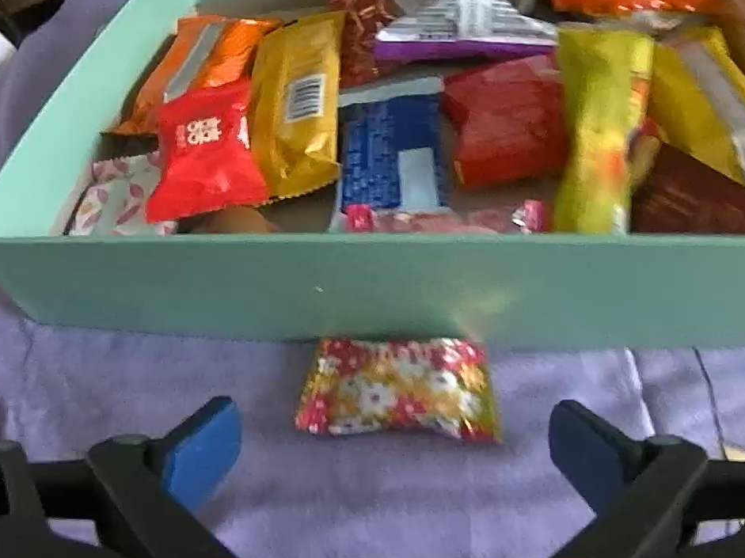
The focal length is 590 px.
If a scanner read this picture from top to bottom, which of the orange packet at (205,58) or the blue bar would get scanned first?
the orange packet
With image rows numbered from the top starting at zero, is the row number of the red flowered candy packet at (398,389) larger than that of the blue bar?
yes
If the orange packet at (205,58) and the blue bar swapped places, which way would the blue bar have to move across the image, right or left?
left
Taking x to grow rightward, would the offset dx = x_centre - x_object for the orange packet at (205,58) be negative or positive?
positive
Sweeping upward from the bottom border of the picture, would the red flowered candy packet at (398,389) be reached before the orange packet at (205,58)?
yes
